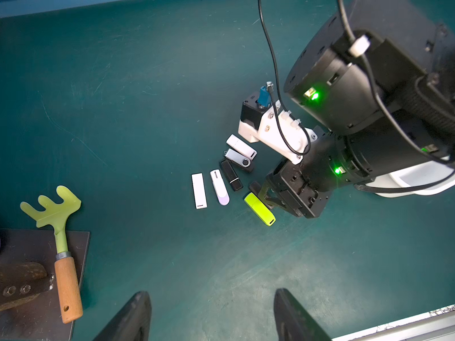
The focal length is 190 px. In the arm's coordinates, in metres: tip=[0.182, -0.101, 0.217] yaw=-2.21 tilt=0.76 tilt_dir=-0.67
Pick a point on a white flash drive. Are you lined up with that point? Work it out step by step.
White flash drive: at (219, 185)
Spot straight below the gripper: (210, 253)
Error right in the image ~ 0.014 m
Error up in the image ~ 0.100 m
Image right, in the arm's axes = (cos(yaw), sin(yaw)) = (cos(-2.21), sin(-2.21)) = (-0.597, -0.803)
Image up, in the arm's axes = (-sin(yaw), cos(yaw)) = (0.803, -0.597)
Move = error right * image right + error up * image up = 0.014 * (-0.597, -0.803) + 0.100 * (0.803, -0.597) = (0.072, -0.071) m
Goal = tip + move = (0.182, -0.101) + (0.072, -0.071) = (0.254, -0.172) m
Distance to move = sqrt(0.072**2 + (-0.071)**2) = 0.101 m
Lined up (within 0.02 m)? 0.101 >= 0.02, so no
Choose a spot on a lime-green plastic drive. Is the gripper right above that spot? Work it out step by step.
Lime-green plastic drive: at (253, 201)
Spot straight below the gripper: (210, 253)
Error right in the image ~ 0.070 m
Error up in the image ~ 0.074 m
Image right, in the arm's axes = (cos(yaw), sin(yaw)) = (cos(-2.21), sin(-2.21)) = (-0.597, -0.803)
Image up, in the arm's axes = (-sin(yaw), cos(yaw)) = (0.803, -0.597)
Move = error right * image right + error up * image up = 0.070 * (-0.597, -0.803) + 0.074 * (0.803, -0.597) = (0.018, -0.100) m
Goal = tip + move = (0.182, -0.101) + (0.018, -0.100) = (0.200, -0.201) m
Distance to move = sqrt(0.018**2 + (-0.100)**2) = 0.102 m
Lined up (within 0.02 m)? 0.102 >= 0.02, so no
